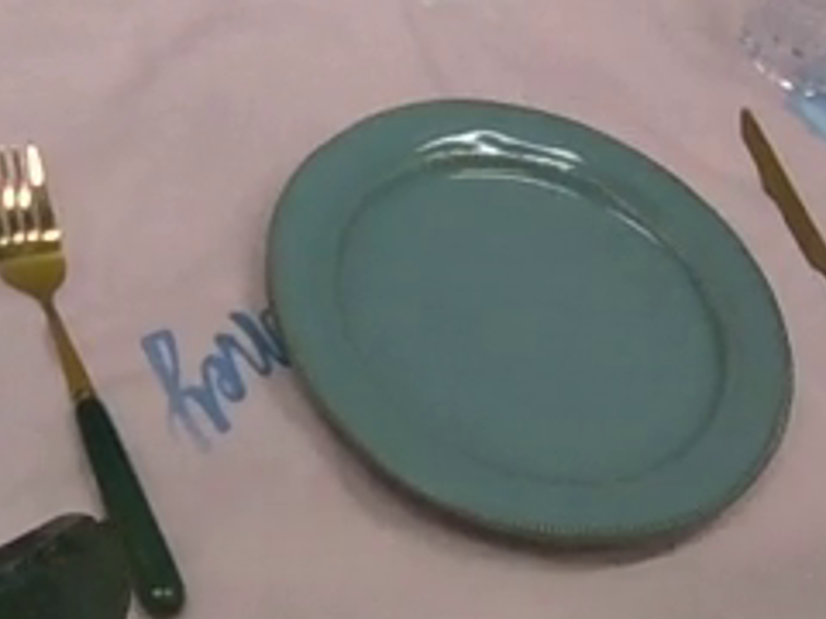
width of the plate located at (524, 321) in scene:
21.7 centimetres
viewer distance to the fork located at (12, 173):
50.1 centimetres
